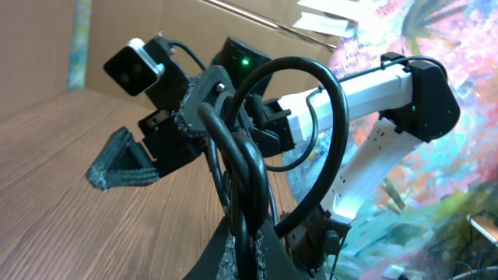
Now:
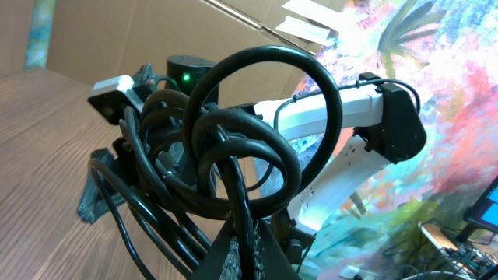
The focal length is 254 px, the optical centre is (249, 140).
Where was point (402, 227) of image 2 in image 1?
[448, 221]
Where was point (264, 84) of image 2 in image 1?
[286, 82]
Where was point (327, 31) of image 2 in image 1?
[346, 22]
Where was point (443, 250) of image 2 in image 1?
[497, 243]
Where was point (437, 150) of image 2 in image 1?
[480, 135]
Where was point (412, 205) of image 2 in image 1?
[458, 197]
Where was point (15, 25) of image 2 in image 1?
[58, 51]
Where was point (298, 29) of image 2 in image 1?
[315, 24]
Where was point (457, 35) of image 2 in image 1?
[491, 9]
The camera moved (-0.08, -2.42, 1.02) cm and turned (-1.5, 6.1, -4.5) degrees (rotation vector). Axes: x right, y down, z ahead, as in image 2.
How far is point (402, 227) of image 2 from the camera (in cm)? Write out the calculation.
In image 1: (448, 221)
Lens distortion: small
Corrected for the turn = (448, 221) rotated by (1.5, -6.1, 4.5) degrees = (400, 221)
Parallax in y = 221 - 227 = -6 px, too small to triangulate
Depth by eye ~ 136.4 cm
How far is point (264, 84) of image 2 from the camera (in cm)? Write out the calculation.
In image 1: (286, 82)
Lens distortion: small
Corrected for the turn = (286, 82) rotated by (1.5, -6.1, 4.5) degrees = (264, 78)
Parallax in y = 78 - 84 = -6 px, too small to triangulate
Depth by eye ~ 92.0 cm
